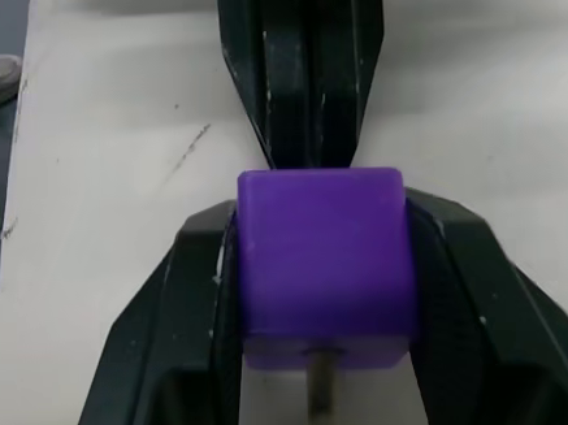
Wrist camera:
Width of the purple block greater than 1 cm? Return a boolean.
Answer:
True
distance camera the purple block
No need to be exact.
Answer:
8 cm
